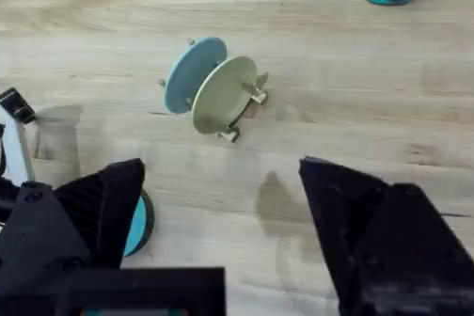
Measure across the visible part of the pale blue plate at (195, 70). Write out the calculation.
Real span ≈ 10.5 cm
Edges: (167, 107), (216, 38)
Span in the image = √((216 − 167)² + (107 − 38)²) = 85 px
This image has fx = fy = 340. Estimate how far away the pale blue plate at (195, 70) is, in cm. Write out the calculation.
Depth = focal length × real span ÷ span in the image = 340 × 10.5 ÷ 85 = 42.0 cm
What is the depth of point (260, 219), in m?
0.47
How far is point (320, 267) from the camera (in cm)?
44.2
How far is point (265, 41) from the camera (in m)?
0.51
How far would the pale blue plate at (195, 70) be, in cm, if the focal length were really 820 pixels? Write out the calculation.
Depth = focal length × real span ÷ span in the image = 820 × 10.5 ÷ 85 = 101.3 cm
